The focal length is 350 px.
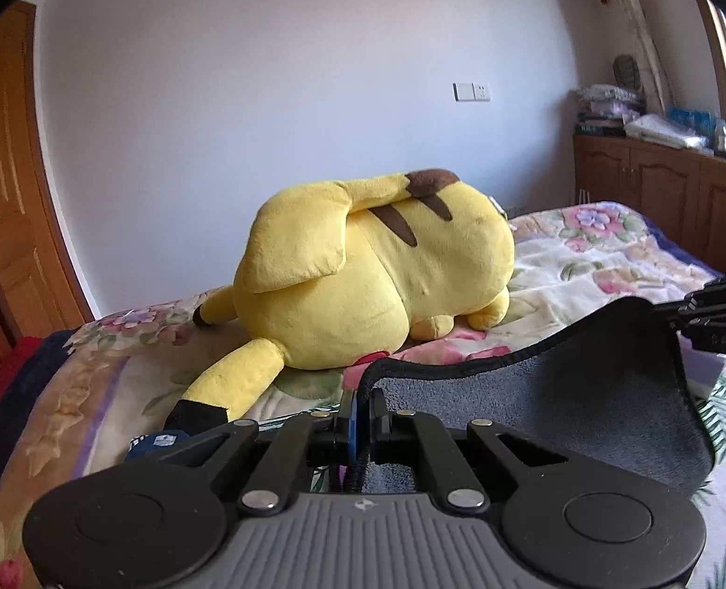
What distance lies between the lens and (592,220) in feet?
2.432

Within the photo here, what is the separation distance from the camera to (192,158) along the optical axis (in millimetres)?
1227

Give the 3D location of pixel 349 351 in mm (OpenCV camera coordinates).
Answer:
(-16, 68, 409)

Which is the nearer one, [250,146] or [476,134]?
[250,146]

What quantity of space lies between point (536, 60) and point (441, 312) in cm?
161.4

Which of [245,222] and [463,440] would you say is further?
[245,222]

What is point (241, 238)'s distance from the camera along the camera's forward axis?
1409 mm

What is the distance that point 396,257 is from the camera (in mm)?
431

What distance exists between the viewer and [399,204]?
446 millimetres

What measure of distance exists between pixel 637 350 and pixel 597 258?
506 mm

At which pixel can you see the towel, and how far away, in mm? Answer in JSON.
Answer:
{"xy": [549, 400], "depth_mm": 198}

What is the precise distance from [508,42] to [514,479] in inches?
71.42

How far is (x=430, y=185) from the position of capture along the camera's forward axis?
43.6cm

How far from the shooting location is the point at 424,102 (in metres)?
1.302

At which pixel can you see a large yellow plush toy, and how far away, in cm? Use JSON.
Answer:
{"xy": [377, 273], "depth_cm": 41.9}

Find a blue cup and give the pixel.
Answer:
(157, 444)

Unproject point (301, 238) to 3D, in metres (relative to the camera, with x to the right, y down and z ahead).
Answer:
(-0.066, -0.061, 0.369)

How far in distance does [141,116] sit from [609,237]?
5.544 ft

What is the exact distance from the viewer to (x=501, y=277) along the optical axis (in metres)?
0.454
